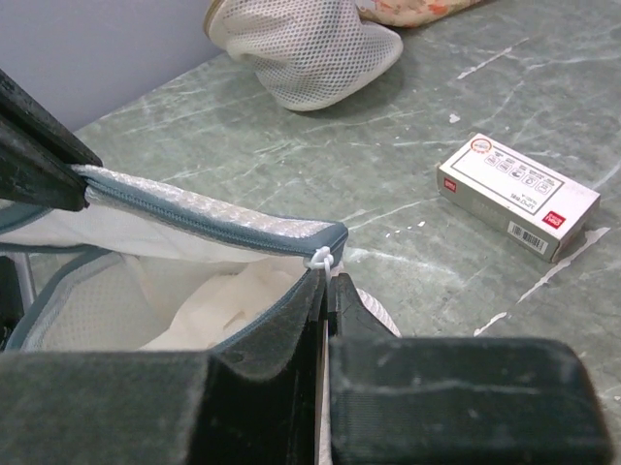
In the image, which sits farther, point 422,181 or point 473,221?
point 422,181

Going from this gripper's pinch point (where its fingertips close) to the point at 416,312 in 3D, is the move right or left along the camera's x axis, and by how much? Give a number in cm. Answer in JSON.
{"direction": "right", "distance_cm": 7.3}

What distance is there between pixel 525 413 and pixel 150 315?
0.196 metres

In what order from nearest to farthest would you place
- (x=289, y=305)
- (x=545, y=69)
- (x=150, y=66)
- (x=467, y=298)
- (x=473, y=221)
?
(x=289, y=305) < (x=467, y=298) < (x=473, y=221) < (x=545, y=69) < (x=150, y=66)

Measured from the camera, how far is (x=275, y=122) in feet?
1.579

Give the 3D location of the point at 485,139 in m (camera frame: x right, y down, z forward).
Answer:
(0.150, -0.080, 0.348)

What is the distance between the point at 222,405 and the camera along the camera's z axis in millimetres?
39

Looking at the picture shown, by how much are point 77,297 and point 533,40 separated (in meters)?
0.512

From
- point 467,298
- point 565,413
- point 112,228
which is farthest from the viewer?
point 467,298

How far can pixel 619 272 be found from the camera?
290 mm

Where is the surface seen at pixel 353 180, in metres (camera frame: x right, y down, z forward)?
(0.042, -0.050, 0.403)

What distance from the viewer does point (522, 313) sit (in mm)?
293

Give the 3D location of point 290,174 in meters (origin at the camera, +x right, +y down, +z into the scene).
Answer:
(-0.019, -0.058, 0.428)

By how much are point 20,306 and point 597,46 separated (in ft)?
2.097

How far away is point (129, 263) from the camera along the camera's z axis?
18.8 centimetres

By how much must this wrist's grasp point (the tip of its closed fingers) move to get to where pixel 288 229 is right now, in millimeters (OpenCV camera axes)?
(-15, -19, 1)

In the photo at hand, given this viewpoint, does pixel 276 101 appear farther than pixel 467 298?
Yes

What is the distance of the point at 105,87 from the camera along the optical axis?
0.567m

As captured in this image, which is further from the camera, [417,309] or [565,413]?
[417,309]

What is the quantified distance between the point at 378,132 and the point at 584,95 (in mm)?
209

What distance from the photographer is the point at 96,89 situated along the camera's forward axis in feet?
1.846

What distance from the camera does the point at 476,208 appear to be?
337mm

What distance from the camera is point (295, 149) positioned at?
0.448 m

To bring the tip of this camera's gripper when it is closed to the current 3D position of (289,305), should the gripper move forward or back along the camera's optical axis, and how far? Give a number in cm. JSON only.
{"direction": "back", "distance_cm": 4.1}

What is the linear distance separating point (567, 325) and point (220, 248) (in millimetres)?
253

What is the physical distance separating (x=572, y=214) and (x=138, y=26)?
53.5cm

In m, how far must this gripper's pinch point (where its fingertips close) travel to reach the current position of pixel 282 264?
0.021
